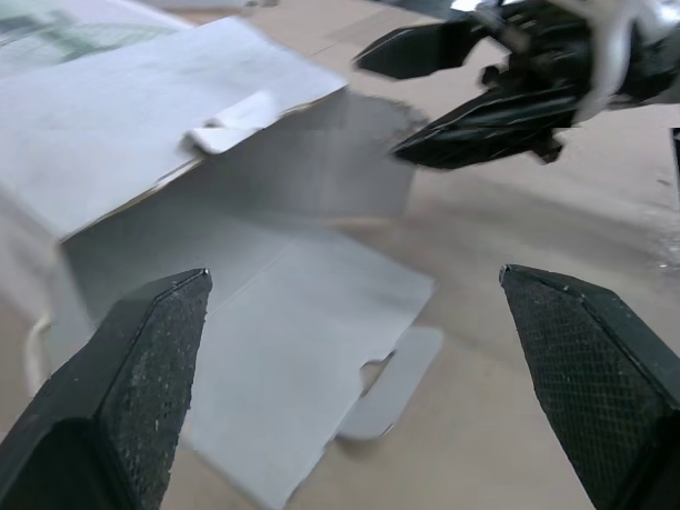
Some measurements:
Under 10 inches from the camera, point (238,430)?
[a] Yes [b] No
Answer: a
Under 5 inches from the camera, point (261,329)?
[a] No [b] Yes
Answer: a
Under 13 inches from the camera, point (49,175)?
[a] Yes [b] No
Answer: a
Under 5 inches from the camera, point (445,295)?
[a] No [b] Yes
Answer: a
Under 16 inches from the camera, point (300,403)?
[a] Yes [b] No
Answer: a
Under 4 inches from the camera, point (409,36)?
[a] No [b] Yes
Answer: a
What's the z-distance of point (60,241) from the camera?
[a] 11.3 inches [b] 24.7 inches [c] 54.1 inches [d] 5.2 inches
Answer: d
